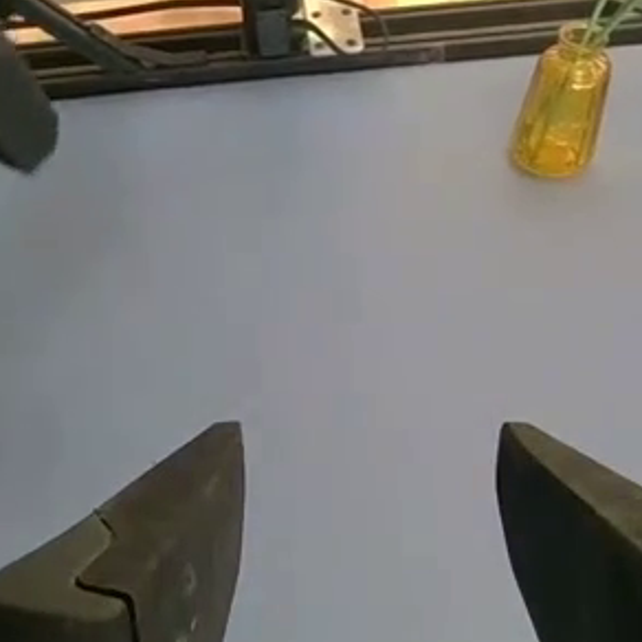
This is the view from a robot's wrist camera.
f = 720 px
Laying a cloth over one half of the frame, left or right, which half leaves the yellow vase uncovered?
Left.
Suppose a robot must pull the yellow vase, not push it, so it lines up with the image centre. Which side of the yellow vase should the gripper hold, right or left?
Left.
